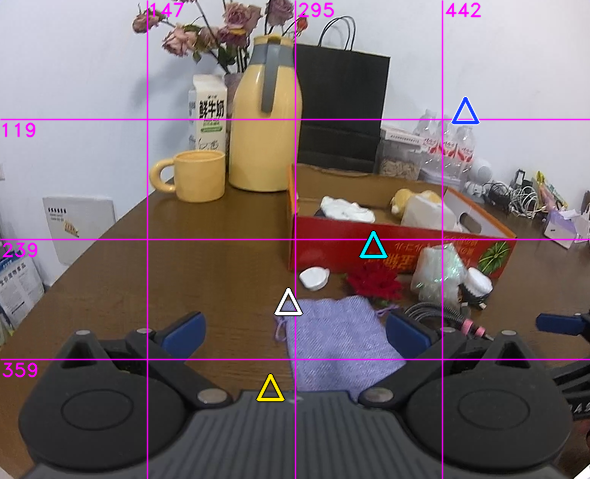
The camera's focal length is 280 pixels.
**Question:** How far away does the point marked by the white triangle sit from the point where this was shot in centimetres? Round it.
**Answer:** 26 centimeters

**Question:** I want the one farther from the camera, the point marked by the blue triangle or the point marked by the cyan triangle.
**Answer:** the point marked by the blue triangle

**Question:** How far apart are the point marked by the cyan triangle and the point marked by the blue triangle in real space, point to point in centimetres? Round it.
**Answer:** 67 centimeters

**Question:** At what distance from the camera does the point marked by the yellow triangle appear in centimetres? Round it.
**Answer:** 19 centimeters

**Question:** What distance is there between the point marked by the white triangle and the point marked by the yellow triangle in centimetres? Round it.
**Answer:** 9 centimeters

